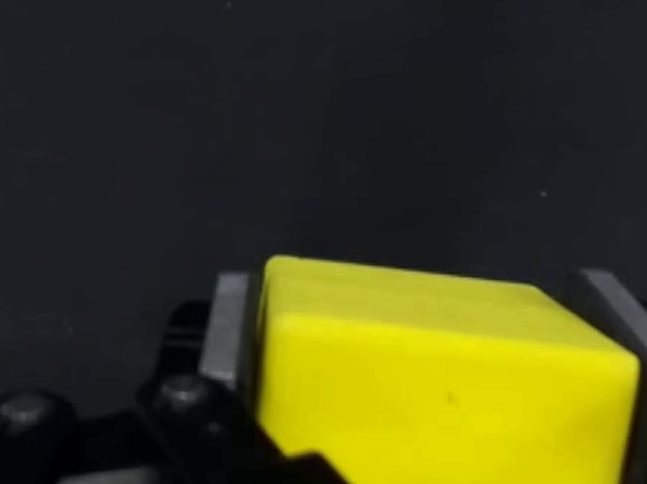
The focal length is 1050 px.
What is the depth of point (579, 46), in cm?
24.5
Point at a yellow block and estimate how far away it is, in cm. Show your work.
Pixel: (443, 381)
Edge pixels: (260, 388), (628, 432)
Apparent span = √((628 − 260)² + (432 − 388)²) = 371 px
Physical span ≈ 4.9 cm
Depth = focal length × physical span / apparent span = 1050 × 4.9 / 371 = 13.9 cm
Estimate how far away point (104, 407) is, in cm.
26.4
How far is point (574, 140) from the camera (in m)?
0.247
